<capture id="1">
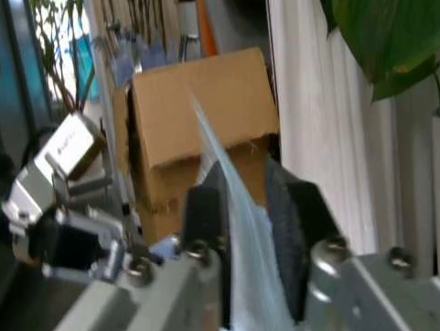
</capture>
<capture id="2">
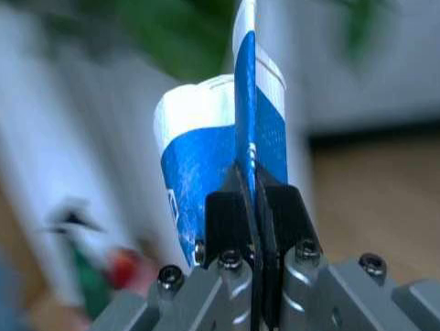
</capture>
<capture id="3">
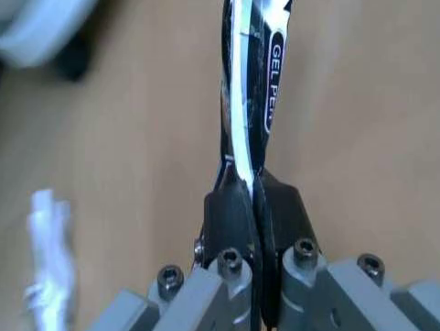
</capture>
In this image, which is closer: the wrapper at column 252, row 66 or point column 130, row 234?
wrapper at column 252, row 66
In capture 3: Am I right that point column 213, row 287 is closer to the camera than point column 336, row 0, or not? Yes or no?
Yes
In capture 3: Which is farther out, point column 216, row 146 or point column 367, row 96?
point column 216, row 146
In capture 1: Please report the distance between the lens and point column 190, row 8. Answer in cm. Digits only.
133.8
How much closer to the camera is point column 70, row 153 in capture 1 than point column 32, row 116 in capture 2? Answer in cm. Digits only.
42.5
